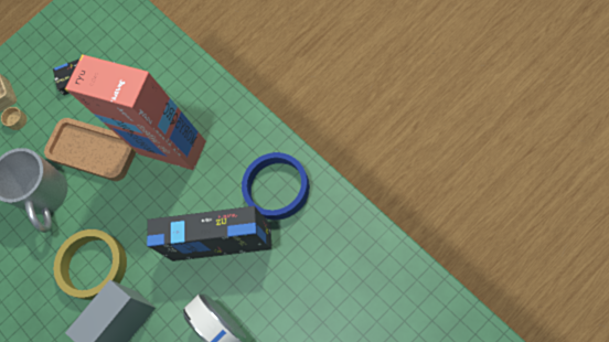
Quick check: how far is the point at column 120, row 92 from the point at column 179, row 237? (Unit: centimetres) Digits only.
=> 19.2
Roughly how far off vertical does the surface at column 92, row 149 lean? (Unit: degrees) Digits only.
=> 90
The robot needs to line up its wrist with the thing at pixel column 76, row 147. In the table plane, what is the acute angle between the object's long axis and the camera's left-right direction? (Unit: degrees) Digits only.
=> 20
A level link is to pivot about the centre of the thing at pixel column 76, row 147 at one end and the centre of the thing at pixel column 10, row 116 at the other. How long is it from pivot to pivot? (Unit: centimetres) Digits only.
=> 14.4
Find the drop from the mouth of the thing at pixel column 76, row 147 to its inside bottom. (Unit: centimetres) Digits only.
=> 0.9
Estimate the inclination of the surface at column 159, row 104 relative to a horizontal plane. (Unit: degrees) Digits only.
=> 90
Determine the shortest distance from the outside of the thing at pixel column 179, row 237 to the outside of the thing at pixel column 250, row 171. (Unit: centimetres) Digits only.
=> 0.6
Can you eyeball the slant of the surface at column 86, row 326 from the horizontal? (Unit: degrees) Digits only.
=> 0
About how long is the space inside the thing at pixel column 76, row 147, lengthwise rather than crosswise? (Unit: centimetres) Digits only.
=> 11.6
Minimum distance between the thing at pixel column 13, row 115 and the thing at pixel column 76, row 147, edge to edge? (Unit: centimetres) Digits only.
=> 6.2
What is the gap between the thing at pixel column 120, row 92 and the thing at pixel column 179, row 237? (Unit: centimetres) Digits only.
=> 9.4
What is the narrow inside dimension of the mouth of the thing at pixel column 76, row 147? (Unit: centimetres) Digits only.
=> 5.3
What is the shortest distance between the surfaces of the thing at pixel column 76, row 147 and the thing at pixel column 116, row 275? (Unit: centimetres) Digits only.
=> 7.9
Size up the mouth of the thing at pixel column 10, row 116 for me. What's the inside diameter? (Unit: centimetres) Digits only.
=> 2.9
